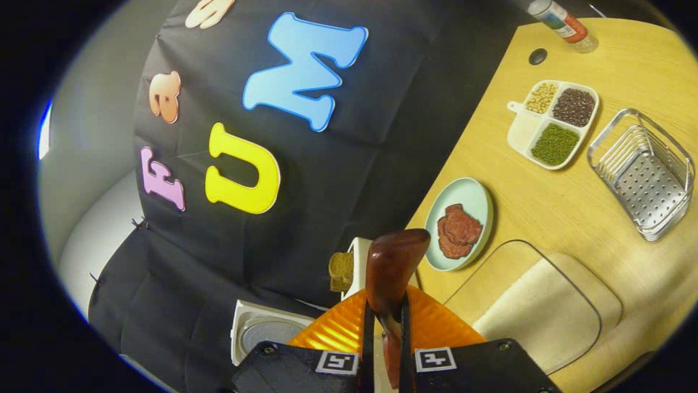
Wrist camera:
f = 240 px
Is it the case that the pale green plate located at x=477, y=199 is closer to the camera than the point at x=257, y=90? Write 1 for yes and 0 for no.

1

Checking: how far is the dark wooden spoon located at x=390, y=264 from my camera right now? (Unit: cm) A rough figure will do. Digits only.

10

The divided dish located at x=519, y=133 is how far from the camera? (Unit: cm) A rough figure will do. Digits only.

32

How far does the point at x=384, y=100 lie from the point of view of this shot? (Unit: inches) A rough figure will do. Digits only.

22

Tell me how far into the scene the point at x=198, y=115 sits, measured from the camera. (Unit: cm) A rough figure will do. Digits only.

65

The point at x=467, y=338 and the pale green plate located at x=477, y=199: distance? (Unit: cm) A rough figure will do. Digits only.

38

